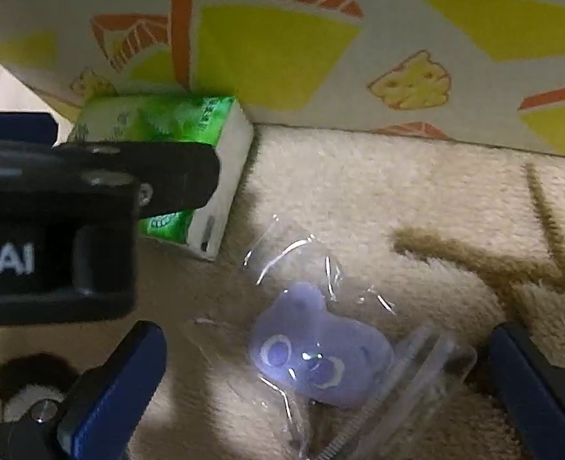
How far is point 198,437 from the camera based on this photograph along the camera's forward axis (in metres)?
0.120

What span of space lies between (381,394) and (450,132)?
0.279 ft

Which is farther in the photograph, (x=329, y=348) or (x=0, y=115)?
(x=0, y=115)

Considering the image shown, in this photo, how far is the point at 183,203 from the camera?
0.319ft

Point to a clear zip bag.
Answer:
(321, 353)

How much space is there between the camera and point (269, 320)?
121 mm

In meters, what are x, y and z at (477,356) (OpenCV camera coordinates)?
(0.055, 0.037, 0.102)

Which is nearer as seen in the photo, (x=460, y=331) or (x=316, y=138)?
(x=460, y=331)

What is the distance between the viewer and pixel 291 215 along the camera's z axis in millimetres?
134

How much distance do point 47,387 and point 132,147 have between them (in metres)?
0.122

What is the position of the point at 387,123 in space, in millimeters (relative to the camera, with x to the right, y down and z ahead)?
(34, -35, 125)

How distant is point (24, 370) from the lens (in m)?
0.147

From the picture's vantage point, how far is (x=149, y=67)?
0.404 ft

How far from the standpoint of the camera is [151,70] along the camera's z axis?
12.5 centimetres

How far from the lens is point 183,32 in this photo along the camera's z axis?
103mm

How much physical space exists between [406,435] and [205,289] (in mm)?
79

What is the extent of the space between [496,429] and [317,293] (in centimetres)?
6.8

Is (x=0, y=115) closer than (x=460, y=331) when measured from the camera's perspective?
No
